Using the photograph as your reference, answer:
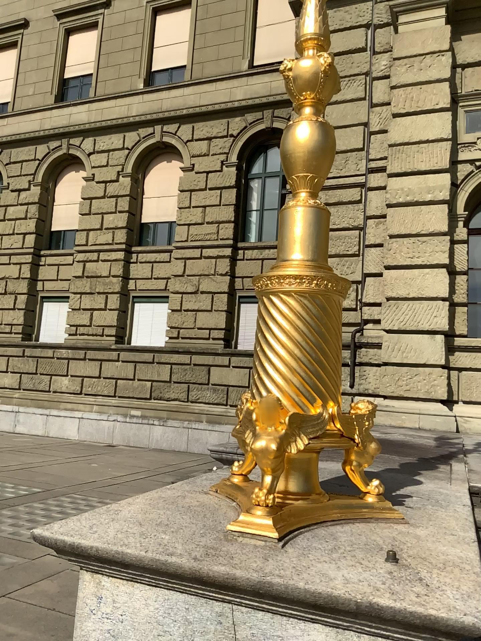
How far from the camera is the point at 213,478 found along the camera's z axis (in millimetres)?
2686

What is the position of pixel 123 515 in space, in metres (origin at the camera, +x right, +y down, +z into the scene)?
(-0.44, 0.76, 2.02)

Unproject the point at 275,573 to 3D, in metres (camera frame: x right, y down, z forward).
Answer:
(0.10, 0.75, 1.55)

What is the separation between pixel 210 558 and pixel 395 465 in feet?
6.35

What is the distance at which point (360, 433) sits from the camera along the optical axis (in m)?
2.29

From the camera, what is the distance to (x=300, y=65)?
2424mm

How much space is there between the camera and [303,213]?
2.21 metres

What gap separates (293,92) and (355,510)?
182cm

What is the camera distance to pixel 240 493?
2.29 metres

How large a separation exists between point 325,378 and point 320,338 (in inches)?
6.4

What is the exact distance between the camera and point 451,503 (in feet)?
8.20

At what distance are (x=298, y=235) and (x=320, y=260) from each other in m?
0.14

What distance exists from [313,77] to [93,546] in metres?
2.10

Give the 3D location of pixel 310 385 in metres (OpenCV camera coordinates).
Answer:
(0.28, 0.29, 2.13)

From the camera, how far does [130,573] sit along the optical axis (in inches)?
70.6

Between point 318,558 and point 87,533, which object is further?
point 87,533

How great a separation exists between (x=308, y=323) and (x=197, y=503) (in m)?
0.88

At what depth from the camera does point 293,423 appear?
2006mm

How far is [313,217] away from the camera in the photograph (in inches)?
87.0
